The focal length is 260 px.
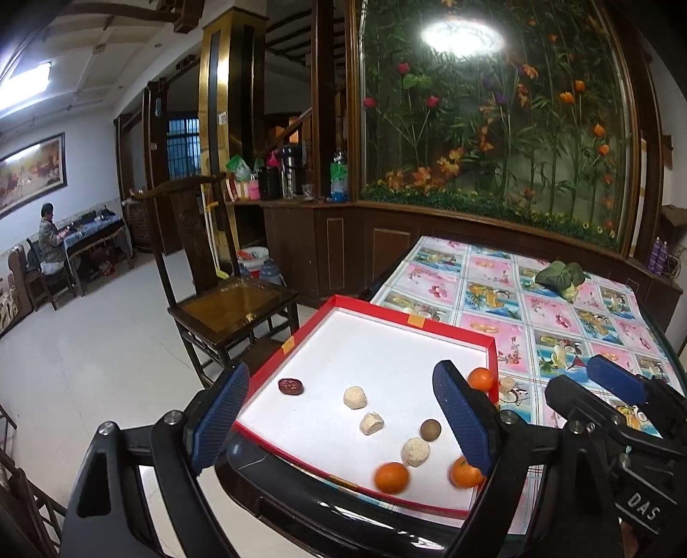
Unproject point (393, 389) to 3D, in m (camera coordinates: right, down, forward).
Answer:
(0.061, 0.116, 0.290)

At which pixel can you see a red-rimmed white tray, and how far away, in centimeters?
[489, 344], 33.8 centimeters

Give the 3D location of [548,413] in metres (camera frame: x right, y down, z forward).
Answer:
(0.264, 0.158, 0.232)

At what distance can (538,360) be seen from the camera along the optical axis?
320 millimetres

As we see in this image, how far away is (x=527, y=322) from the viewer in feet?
1.334

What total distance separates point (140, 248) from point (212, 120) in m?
2.656

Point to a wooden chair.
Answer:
(232,301)

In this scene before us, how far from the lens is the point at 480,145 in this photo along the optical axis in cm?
113.1

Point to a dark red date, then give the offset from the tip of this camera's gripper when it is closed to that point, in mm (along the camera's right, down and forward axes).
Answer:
[291,386], offset (-54, 70, 143)

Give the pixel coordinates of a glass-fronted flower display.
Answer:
(493,128)

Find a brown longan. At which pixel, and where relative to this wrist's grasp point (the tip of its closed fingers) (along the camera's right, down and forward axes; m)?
(430,429), offset (0.088, 0.103, 0.096)

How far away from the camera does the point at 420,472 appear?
19.7 cm

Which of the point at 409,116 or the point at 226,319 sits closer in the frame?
the point at 226,319

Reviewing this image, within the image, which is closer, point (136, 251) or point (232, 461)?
point (232, 461)

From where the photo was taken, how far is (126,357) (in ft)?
4.250

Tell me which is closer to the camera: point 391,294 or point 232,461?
point 232,461

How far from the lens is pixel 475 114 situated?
1054 millimetres

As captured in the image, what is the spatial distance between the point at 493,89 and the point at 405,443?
5.278ft

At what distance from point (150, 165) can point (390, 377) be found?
3.710 metres

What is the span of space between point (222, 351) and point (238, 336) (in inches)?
2.98

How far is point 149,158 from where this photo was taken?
242.1cm

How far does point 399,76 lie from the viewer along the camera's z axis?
113.1 centimetres

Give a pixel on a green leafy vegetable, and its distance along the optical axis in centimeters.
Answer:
(558,276), 48.6 centimeters
